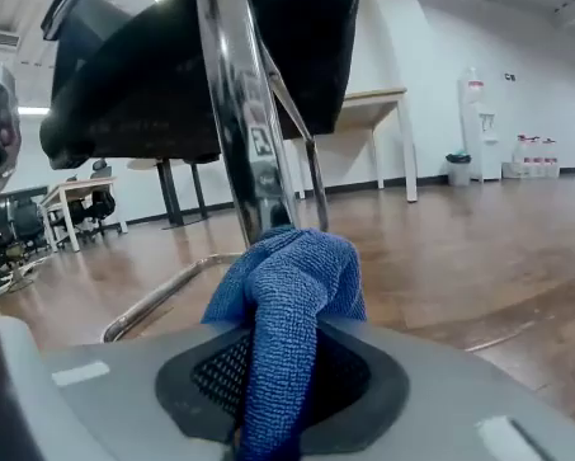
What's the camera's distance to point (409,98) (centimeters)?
Approximately 159.3 cm.

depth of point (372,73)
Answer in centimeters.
Approximately 165.5 cm.

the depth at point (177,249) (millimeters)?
Approximately 983 mm.

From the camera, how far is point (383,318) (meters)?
Approximately 0.318 m.

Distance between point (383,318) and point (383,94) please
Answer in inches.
Approximately 51.4 in.

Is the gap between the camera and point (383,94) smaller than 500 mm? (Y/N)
N.

